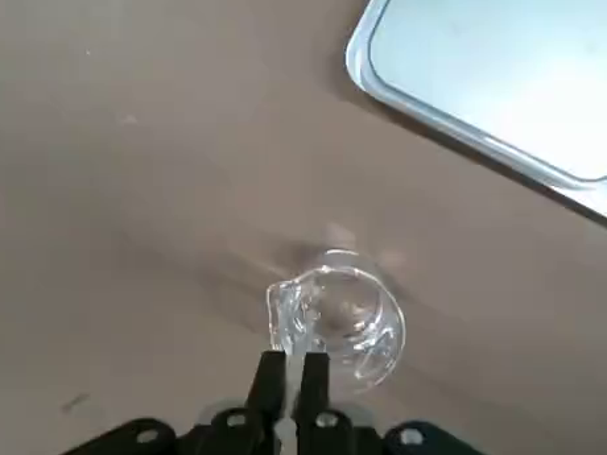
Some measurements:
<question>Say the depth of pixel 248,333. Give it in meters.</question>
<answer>0.302 meters</answer>
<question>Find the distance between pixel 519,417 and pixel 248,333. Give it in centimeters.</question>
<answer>16.4 centimeters</answer>
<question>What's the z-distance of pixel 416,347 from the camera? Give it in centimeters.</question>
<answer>29.4 centimeters</answer>
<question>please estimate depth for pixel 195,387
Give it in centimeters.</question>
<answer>30.9 centimeters</answer>
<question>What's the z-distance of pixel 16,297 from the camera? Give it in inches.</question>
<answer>12.3 inches</answer>
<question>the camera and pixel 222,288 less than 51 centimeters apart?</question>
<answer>yes</answer>
